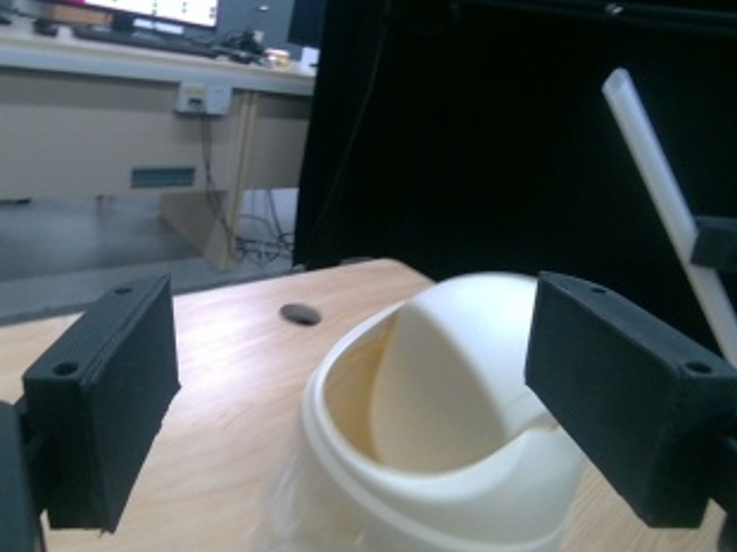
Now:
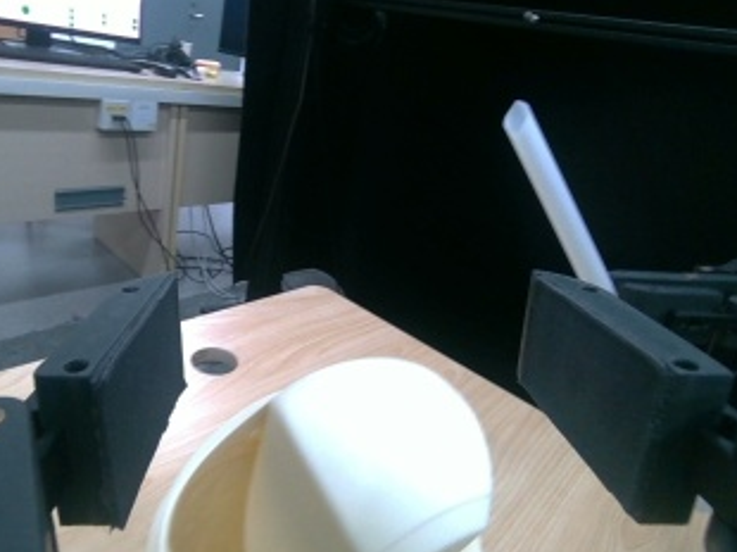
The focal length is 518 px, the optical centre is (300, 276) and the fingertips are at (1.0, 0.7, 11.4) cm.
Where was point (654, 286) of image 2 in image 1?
[734, 226]
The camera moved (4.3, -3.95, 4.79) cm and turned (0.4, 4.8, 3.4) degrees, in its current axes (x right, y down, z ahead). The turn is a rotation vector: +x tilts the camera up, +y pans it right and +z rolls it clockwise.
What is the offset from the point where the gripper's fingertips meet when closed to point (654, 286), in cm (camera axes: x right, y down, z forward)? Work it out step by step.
Same point in image 1: (734, 226)
Lens distortion: small
Without the rotation = (734, 226) rotated by (-0.4, -4.8, -3.4) degrees = (661, 210)
Shift in y = 210 - 286 = -76 px
Pixels from centre = 210 - 276 = -66 px
Depth = (focal length × move down - pixels from centre × move ahead) / shift = (518 × (-3.95) - (-66) × 4.79) / (-76) = (-2046.1 - (-316.14)) / (-76) = -1729.96 / (-76) = 22.8 cm
Right of the camera ≈ 15.8 cm
Down from the camera ≈ 0.5 cm
Offset = (right, down, depth) - fingertips = (15.8, 0.5, 22.8) - (1.0, 0.7, 11.4) = (14.8, -0.2, 11.4) cm
If I closed now, would that point be between the fingertips? no
